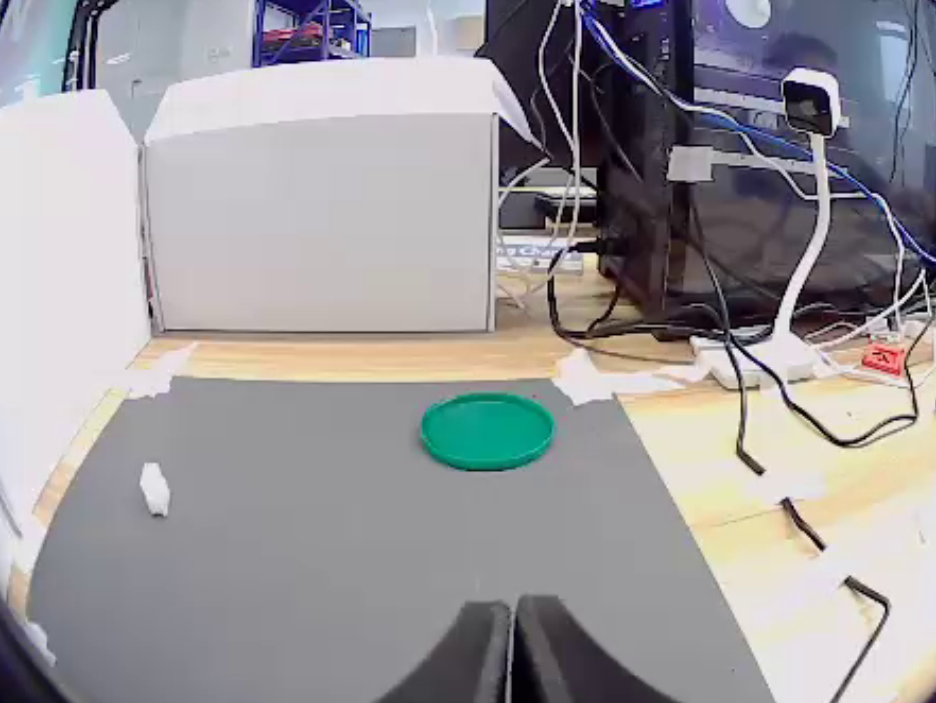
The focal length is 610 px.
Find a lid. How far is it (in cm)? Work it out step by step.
Location: (489, 430)
Edge pixels: (421, 431), (555, 431)
Apparent size = 555 - 421 = 134 px
Real size ≈ 8.6 cm
Distance from the camera = focal length · real size / apparent size = 610 · 8.6 / 134 = 39.1 cm
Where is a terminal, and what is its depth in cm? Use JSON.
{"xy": [156, 491], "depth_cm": 26.1}
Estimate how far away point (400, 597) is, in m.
0.237
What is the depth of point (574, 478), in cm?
33.5
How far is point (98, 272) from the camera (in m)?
0.382
